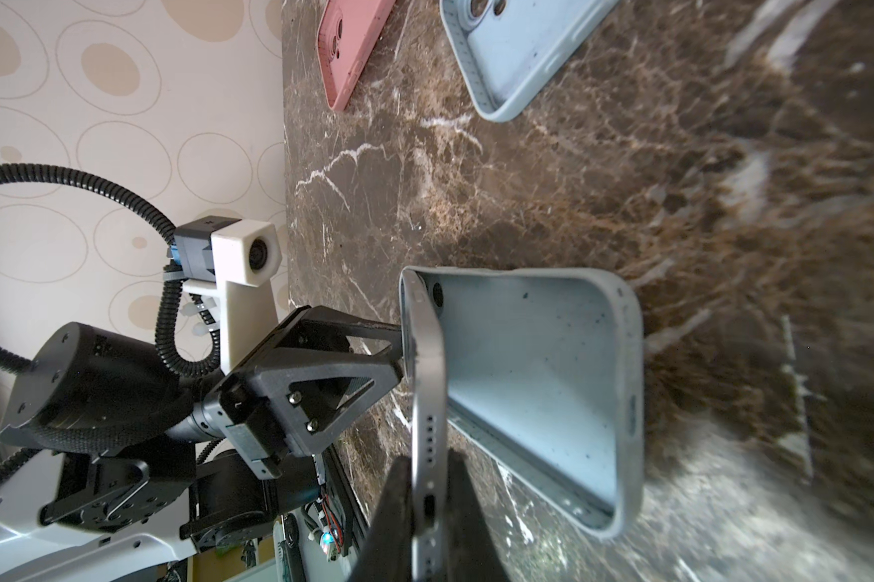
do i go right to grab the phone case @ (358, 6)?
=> No
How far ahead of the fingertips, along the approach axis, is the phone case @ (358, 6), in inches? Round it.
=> 10 in
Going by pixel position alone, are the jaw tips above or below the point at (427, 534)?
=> Above
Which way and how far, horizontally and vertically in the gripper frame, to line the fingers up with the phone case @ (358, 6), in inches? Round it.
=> Left 2 in and up 6 in
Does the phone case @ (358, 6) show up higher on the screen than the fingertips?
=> Yes
